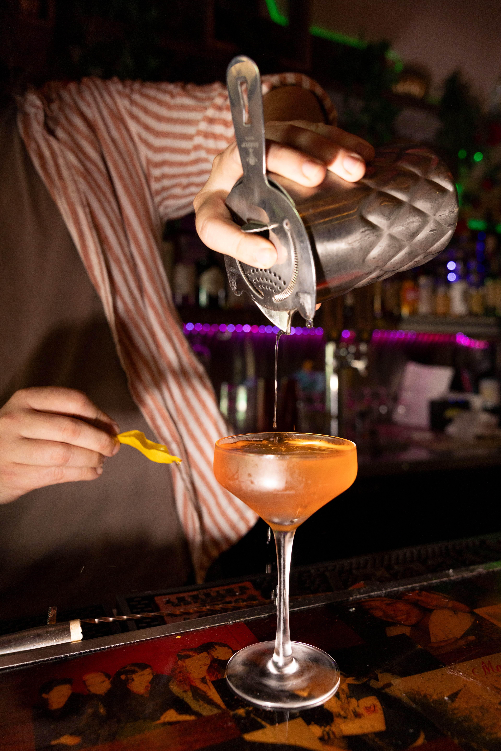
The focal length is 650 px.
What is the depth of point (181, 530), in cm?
69.2
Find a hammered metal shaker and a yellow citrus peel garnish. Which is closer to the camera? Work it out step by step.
Hammered metal shaker: at (330, 215), depth ~ 37.8 cm
Yellow citrus peel garnish: at (147, 447), depth ~ 47.9 cm
Comparison: 37.8 < 47.9
Closer: hammered metal shaker
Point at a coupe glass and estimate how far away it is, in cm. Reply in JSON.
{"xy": [284, 508], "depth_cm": 40.8}
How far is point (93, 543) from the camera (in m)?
0.630
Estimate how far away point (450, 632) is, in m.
0.424
